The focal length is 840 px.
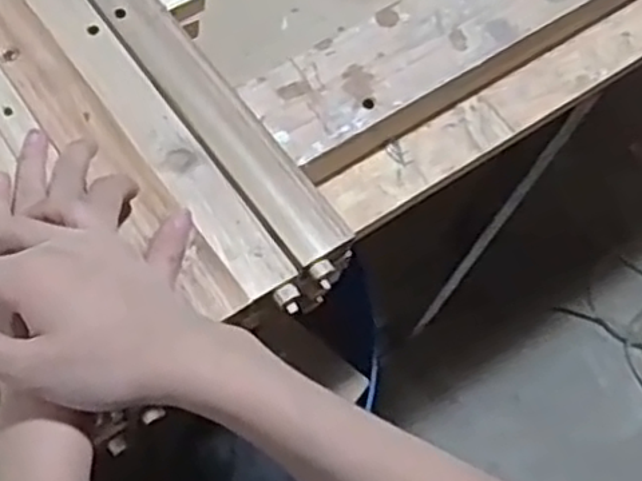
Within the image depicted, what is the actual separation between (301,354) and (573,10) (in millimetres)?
445

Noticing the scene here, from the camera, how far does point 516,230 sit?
1.524 m

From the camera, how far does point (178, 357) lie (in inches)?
13.05

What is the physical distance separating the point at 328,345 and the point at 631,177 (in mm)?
967

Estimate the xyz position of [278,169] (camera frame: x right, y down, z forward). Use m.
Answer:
(-0.029, -0.045, 0.524)

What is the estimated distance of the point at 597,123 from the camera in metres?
1.681

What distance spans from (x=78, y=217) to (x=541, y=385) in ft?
4.067

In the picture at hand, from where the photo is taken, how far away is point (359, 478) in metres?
0.337

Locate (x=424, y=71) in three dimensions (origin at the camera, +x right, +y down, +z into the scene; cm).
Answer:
(7.5, -13.0, 66.0)

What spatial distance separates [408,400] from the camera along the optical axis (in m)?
1.451

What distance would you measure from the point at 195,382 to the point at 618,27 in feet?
1.918

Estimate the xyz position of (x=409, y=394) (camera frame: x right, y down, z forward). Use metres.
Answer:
(0.140, 0.259, 1.453)

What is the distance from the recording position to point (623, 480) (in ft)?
4.790

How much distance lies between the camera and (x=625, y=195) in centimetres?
167.3

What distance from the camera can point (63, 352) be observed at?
0.324 meters

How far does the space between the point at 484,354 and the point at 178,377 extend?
1.203 m

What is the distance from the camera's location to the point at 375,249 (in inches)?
56.01
